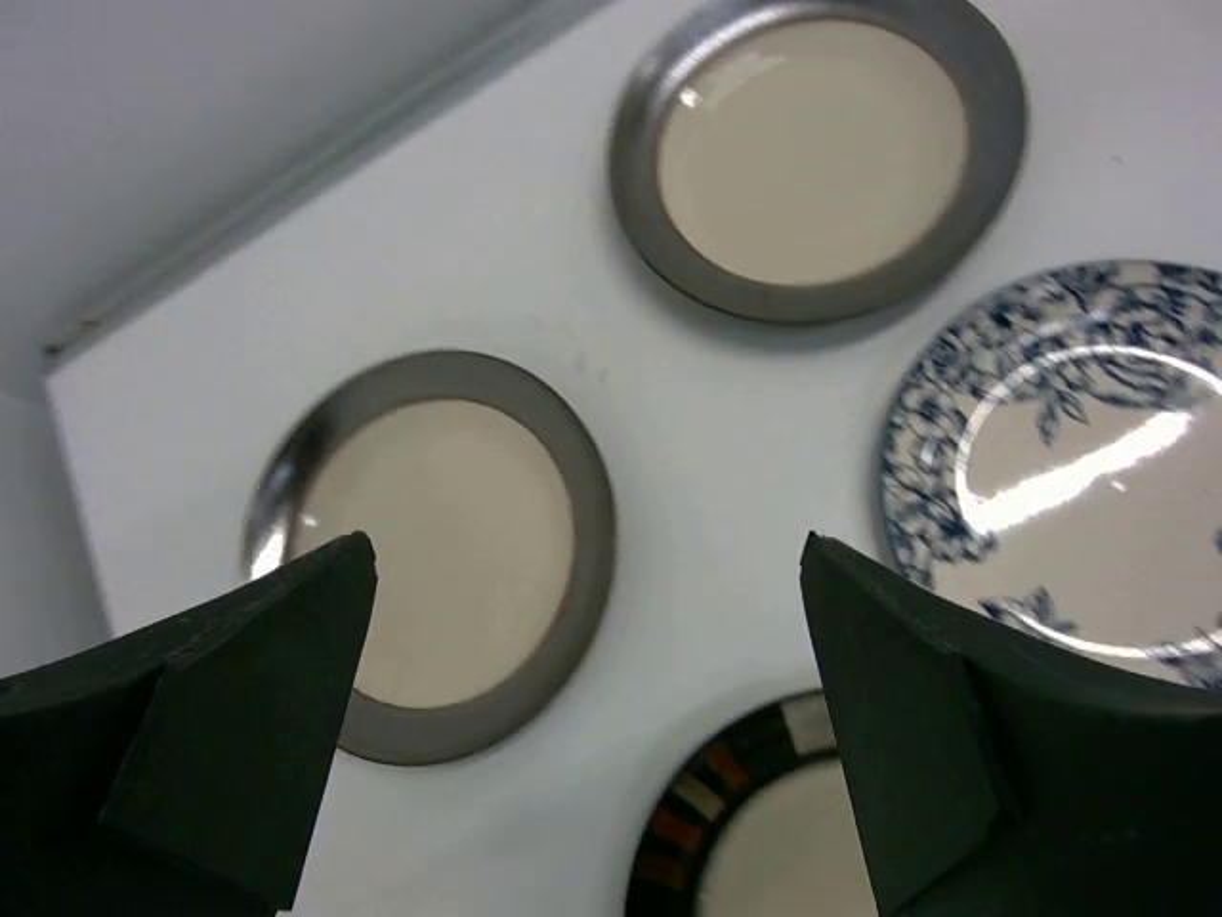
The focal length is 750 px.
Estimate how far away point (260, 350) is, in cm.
49.7
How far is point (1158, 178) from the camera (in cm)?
38.1
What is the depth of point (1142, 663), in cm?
33.0
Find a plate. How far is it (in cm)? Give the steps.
Pixel: (816, 153)
Edges: (610, 161), (1018, 161)
Apparent span = 1018 - 610 = 408 px
True span: about 21.6 cm
Depth = focal length * true span / apparent span = 750 * 21.6 / 408 = 39.7 cm
